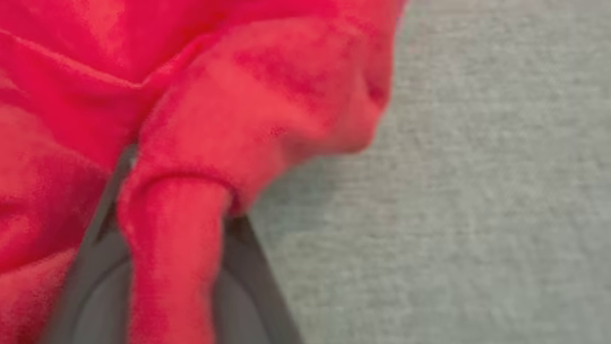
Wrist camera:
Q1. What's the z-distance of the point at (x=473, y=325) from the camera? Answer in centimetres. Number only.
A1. 11.6

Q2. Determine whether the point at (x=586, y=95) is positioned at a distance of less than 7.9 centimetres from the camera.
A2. no

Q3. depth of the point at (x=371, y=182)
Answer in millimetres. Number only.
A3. 126

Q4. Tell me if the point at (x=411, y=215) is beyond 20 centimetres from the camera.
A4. no

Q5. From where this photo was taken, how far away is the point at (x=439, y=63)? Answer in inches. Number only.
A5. 5.7

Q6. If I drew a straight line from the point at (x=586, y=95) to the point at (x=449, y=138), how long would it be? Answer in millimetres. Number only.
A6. 39

